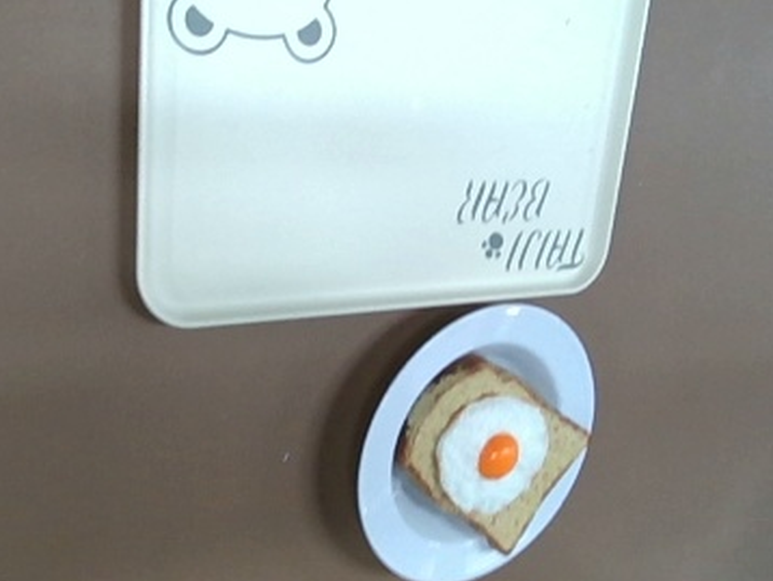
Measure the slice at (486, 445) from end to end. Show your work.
Real size ≈ 10.7 cm
Edge pixels: (441, 507), (528, 389)
Apparent size = √((528 - 441)² + (507 - 389)²) = 147 px
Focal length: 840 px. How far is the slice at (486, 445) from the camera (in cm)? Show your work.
Distance from the camera = focal length × real size / apparent size = 840 × 10.7 / 147 = 61.1 cm
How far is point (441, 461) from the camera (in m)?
0.59
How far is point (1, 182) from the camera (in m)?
0.43
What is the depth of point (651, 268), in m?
0.70
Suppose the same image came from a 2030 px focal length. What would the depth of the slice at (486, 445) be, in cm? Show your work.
Distance from the camera = focal length × real size / apparent size = 2030 × 10.7 / 147 = 147.8 cm
